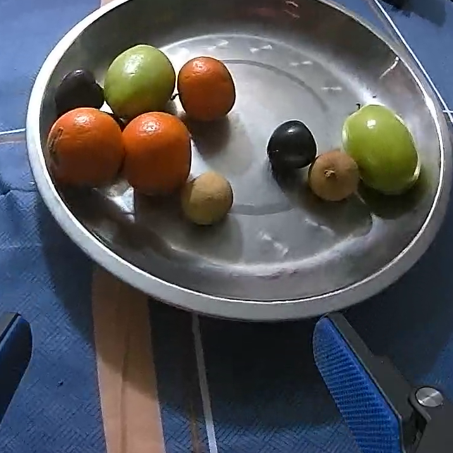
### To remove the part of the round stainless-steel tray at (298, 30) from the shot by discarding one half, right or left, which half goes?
right

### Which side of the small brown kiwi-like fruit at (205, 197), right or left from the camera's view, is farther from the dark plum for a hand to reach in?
right

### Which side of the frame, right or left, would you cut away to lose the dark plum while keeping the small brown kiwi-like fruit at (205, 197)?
left

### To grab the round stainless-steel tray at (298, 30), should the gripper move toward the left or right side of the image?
right

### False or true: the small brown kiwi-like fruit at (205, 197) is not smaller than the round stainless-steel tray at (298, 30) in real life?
false

